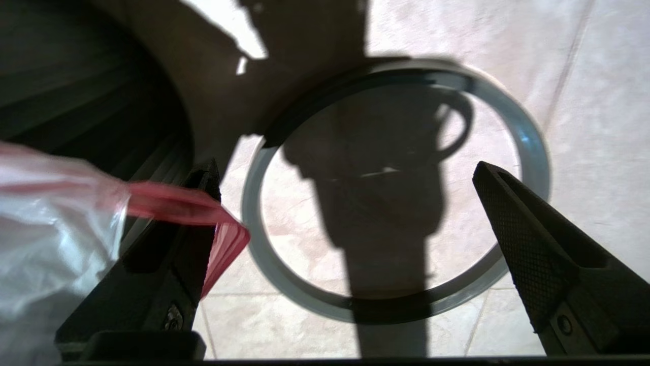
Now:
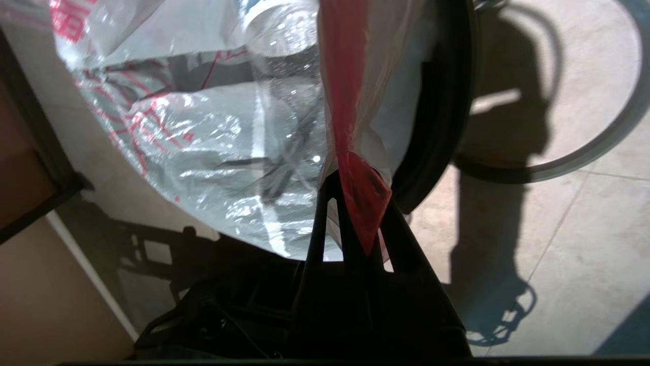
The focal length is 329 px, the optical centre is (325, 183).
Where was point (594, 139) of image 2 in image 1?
[488, 255]
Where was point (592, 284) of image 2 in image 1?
out of view
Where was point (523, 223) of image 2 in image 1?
[427, 350]
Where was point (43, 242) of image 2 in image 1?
out of view
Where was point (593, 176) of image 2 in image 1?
[495, 291]
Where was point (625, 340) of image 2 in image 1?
out of view
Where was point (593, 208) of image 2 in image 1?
[501, 323]
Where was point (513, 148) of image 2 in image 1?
[394, 276]
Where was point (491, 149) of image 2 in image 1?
[367, 280]
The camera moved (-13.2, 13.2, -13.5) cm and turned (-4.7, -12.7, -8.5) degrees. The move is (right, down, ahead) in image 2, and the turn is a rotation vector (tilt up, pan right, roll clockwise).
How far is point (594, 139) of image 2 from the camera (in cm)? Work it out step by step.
In image 1: (488, 255)
Lens distortion: small
Without the rotation = (488, 255) rotated by (4.7, 12.7, 8.5) degrees = (574, 268)
Disparity in y = 268 − 139 = 129 px
Pixels from centre = 268 − 183 = 85 px
Depth = (focal length × move down − pixels from centre × move ahead) ÷ disparity = (329 × 13.2 − 85 × (-13.5)) ÷ 129 = (4342.8 − (-1147.5)) ÷ 129 = 5490.3 ÷ 129 = 42.6 cm
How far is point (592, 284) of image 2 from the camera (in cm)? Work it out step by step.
In image 1: out of view, so can't triangulate
Depth ≈ 54.9 cm
